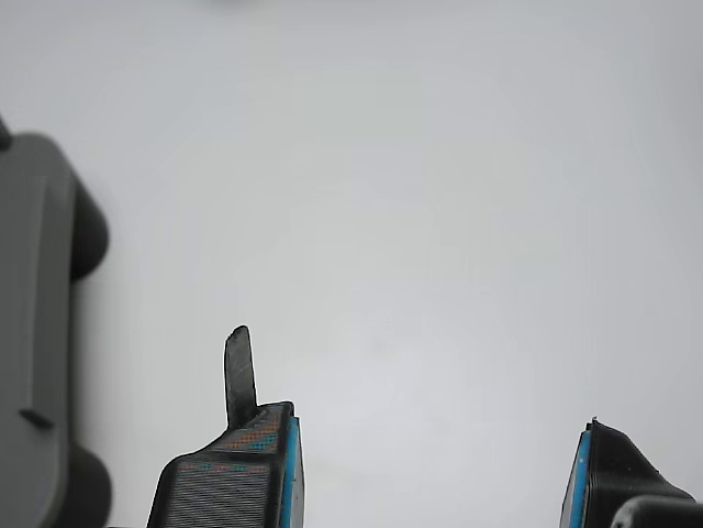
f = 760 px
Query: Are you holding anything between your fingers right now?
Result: No, nothing is between them.
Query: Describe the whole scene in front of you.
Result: My two dark gripper fingers, with blue inner faces, are spread apart at the bottom of the view. Below them is a smooth, whitish surface that is mostly bare. A dark grey object with rounded parts is partly visible along the left edge.
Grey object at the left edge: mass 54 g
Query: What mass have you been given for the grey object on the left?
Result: 54 g
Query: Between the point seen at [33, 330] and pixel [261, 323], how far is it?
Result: 10.1 centimeters
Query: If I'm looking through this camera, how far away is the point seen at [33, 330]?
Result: 22.6 centimeters
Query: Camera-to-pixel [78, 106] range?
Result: 35.6 centimeters
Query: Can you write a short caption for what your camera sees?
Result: An open gripper over a plain, pale surface with a grey object off to the left.
